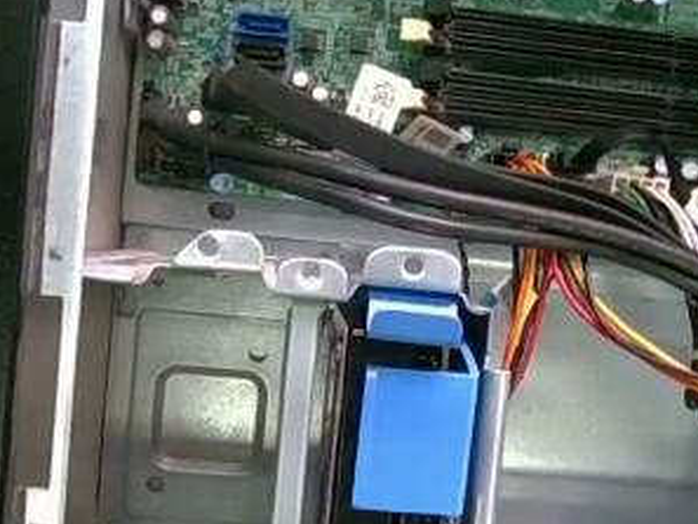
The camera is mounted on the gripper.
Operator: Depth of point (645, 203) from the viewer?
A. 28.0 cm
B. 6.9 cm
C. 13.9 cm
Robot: A
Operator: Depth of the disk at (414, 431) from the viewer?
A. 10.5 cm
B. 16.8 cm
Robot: B
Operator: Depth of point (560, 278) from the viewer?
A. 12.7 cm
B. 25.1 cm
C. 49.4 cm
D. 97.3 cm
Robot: B
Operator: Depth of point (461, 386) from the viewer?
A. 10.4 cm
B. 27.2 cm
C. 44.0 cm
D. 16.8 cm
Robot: D
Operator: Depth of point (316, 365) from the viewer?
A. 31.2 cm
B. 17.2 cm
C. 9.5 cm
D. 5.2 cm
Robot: B
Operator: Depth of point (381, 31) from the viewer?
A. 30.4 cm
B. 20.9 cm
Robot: A
